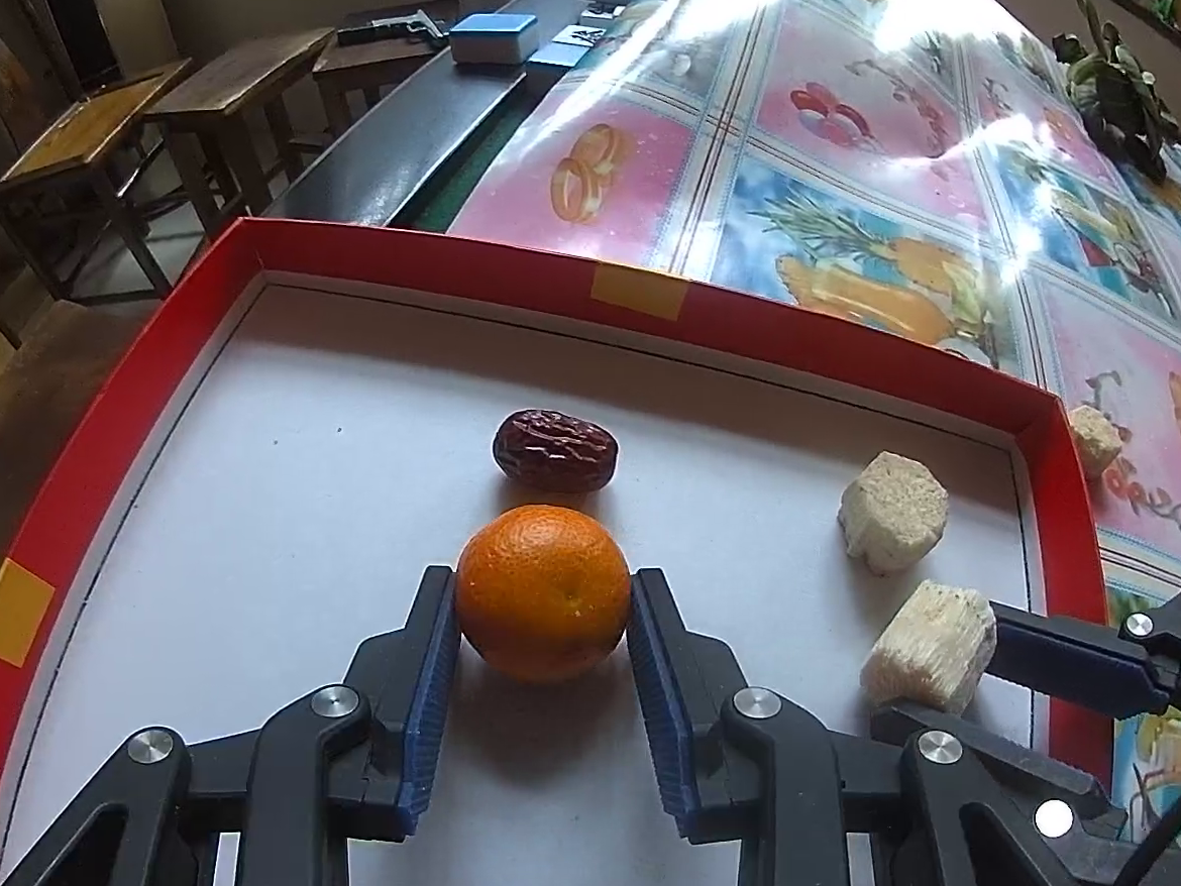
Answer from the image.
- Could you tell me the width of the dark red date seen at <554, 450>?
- 0.7 inches
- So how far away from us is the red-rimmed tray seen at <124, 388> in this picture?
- 5.6 inches
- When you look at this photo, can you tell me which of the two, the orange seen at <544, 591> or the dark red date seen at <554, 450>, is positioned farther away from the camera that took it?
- The dark red date
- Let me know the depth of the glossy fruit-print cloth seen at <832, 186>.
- 9.1 inches
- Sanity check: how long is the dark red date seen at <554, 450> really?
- 1.1 inches
